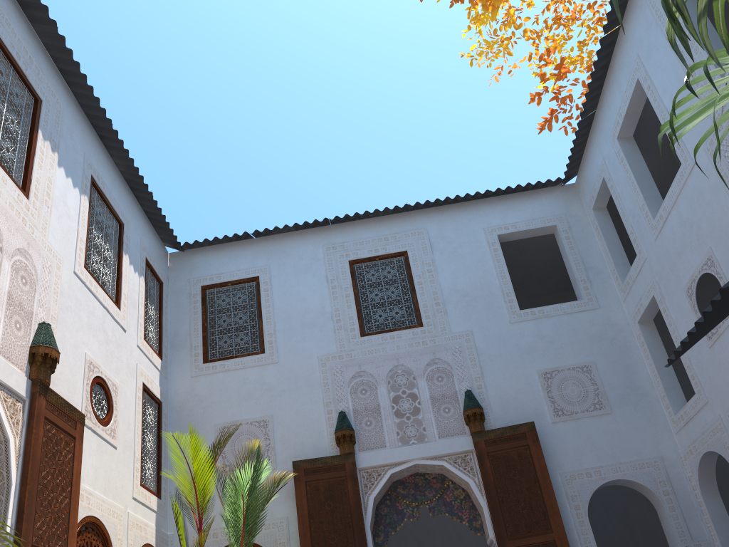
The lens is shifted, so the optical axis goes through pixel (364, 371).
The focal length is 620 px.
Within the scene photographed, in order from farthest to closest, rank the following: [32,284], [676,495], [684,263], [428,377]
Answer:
[428,377], [676,495], [684,263], [32,284]

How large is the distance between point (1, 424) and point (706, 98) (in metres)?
3.70

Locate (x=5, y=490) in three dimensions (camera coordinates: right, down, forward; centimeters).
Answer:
(-198, 65, 343)

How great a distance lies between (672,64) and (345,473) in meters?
4.15

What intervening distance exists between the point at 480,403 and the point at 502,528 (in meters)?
1.19

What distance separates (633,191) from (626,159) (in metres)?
0.30

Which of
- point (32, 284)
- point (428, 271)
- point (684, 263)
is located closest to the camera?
point (32, 284)

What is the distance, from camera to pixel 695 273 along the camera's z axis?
15.7 ft

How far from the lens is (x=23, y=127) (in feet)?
14.7

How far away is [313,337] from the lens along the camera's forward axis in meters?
6.39

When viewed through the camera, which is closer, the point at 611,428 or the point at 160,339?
the point at 611,428

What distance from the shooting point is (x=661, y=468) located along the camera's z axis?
547cm

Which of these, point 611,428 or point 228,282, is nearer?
point 611,428

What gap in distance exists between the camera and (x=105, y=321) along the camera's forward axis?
16.6 feet

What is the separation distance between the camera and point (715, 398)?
4.81m

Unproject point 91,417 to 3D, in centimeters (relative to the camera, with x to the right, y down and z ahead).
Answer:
(-197, 32, 451)

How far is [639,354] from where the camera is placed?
5977mm

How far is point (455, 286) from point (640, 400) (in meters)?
2.11

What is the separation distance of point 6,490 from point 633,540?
21.9 ft

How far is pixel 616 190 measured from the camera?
593cm

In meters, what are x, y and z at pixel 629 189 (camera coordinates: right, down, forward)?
(2.41, -1.65, 5.66)

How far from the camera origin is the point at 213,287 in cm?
680

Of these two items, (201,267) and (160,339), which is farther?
(201,267)
